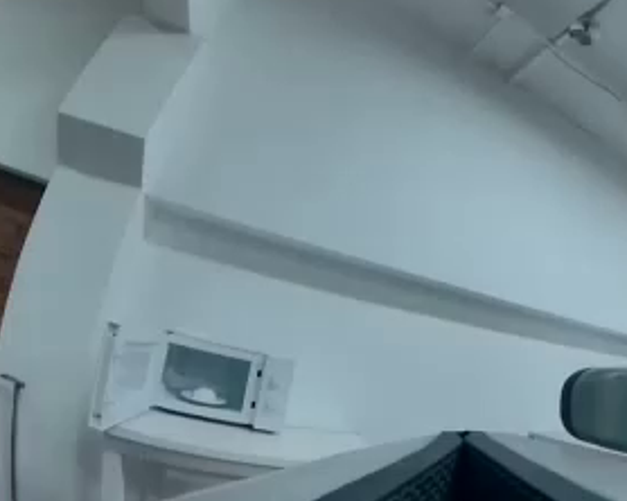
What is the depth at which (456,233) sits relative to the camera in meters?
1.65

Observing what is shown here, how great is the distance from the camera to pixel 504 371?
1647 millimetres

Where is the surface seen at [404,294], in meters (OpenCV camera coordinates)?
(0.447, 0.224, 1.687)

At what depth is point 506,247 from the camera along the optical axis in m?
1.68

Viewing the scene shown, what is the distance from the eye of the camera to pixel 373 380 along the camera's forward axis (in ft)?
5.12

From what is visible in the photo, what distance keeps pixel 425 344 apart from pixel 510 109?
5.555ft

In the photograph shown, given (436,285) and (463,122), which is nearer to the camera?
(436,285)

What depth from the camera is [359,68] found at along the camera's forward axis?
5.928 feet

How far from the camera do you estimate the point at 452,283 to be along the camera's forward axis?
1570mm

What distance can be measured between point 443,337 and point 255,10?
2.04 m

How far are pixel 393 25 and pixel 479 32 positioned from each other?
1.875ft

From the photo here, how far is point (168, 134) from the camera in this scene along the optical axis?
1492 mm

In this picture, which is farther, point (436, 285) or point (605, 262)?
point (605, 262)

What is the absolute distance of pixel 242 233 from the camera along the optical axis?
165.3 cm

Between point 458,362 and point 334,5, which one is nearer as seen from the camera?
point 458,362

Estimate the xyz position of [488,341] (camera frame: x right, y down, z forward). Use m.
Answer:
(0.939, 0.524, 1.683)

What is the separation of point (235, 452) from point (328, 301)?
84.7 cm

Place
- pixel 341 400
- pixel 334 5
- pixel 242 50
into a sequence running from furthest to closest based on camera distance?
pixel 334 5 > pixel 242 50 > pixel 341 400

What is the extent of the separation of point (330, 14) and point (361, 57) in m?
0.35

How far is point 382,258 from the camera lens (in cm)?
155.0

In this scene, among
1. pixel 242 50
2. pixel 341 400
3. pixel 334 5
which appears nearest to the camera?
pixel 341 400

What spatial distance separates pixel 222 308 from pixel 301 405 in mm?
536

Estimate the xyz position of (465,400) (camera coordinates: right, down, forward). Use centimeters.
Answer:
(74.9, 81.2, 158.0)
